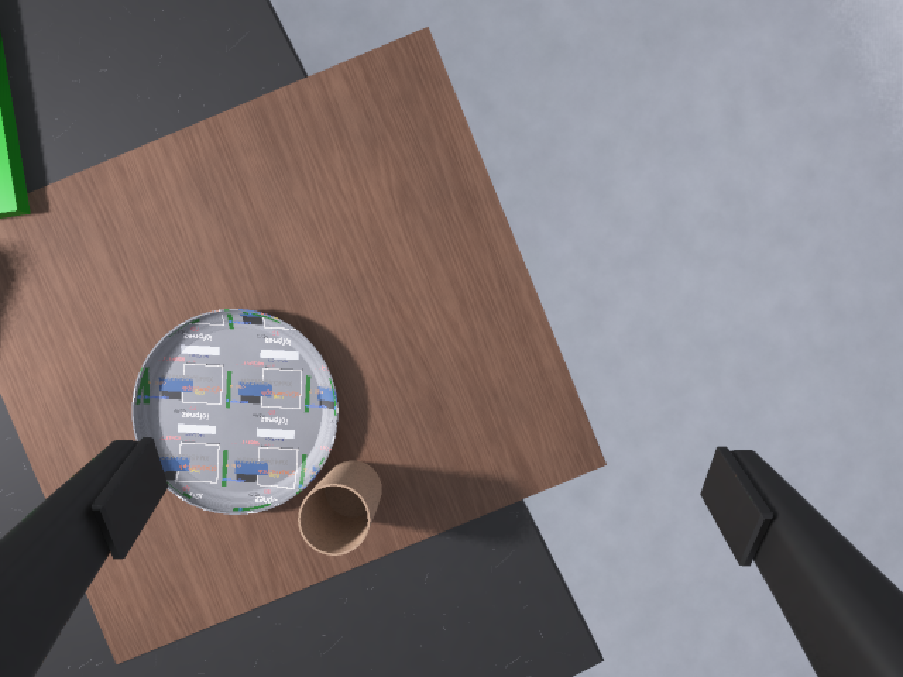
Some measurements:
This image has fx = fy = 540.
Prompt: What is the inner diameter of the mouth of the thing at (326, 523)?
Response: About 44 mm

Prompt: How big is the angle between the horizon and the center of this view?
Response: About 89 deg

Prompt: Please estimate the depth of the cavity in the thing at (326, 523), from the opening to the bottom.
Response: About 64 mm

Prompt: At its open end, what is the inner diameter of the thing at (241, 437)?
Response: About 152 mm

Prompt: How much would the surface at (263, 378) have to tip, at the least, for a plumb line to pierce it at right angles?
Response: About 0 deg

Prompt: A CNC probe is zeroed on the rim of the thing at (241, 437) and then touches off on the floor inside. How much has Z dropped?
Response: About 10 mm

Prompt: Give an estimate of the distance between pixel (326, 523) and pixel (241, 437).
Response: About 95 mm

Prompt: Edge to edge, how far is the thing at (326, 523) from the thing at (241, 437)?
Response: About 6 mm

